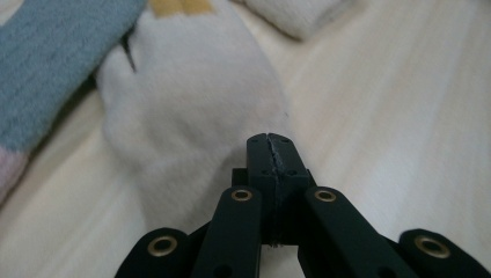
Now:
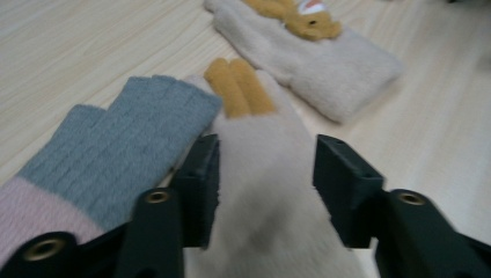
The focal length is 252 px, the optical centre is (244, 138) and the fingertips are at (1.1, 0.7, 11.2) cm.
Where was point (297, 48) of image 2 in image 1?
out of view
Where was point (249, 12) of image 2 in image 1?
out of view
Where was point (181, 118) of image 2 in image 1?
[97, 20]
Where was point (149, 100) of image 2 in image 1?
[57, 6]
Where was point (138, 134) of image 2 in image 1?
[43, 42]
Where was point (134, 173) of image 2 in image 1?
[41, 81]
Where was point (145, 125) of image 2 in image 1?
[52, 32]
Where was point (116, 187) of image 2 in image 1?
[17, 97]
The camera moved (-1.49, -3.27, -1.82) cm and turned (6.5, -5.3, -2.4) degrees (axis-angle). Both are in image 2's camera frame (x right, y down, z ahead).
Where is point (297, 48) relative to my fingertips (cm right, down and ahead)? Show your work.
Match in image 1: out of view, so can't triangulate
Estimated depth: about 20.2 cm
Right of the camera = (x - centre x) * depth / focal length = (297 - 244) * 20.2 / 252 = 4.2 cm
Down from the camera = (y - centre y) * depth / focal length = (48 - 138) * 20.2 / 252 = -7.2 cm
Offset = (right, down, depth) - fingertips = (4.2, -7.2, 20.2) - (1.1, 0.7, 11.2) = (3.1, -7.9, 9.0) cm
Between the fingers? no
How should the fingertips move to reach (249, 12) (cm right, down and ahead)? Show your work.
Match in image 1: out of view, so can't triangulate
Estimated depth: about 23.5 cm
Right of the camera: about 0.5 cm
Down from the camera: about -11.9 cm
Offset = (right, down, depth) - fingertips = (0.5, -11.9, 23.5) - (1.1, 0.7, 11.2) = (-0.6, -12.6, 12.3) cm
Between the fingers? no
